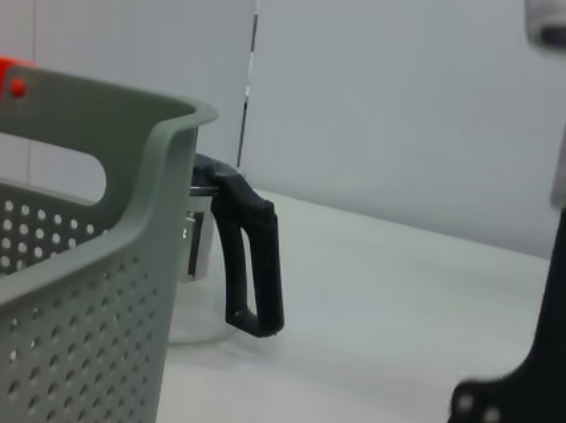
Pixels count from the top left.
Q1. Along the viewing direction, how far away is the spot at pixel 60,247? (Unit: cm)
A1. 41.3 centimeters.

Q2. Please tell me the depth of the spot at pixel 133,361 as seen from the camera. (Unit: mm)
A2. 331 millimeters.

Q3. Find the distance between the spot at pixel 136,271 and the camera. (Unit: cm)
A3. 31.3 centimeters.

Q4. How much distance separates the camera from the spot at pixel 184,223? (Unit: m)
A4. 0.350 meters.

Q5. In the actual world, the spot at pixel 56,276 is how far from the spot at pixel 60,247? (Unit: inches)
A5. 6.8 inches.

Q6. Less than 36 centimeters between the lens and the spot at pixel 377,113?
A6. Nope.

